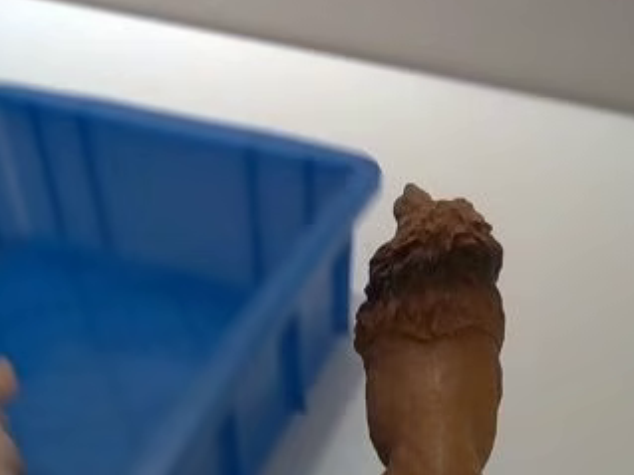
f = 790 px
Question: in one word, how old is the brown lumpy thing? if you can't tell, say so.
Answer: unknown

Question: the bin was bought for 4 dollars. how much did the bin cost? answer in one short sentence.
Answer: the bin cost 4 dollars.

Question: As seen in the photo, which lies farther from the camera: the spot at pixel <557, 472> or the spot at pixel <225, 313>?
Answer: spot at pixel <225, 313>

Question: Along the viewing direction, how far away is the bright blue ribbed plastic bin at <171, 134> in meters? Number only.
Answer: 0.317

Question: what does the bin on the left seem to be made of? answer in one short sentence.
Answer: it seems to be made of plastic.

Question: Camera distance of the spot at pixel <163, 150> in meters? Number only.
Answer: 0.322

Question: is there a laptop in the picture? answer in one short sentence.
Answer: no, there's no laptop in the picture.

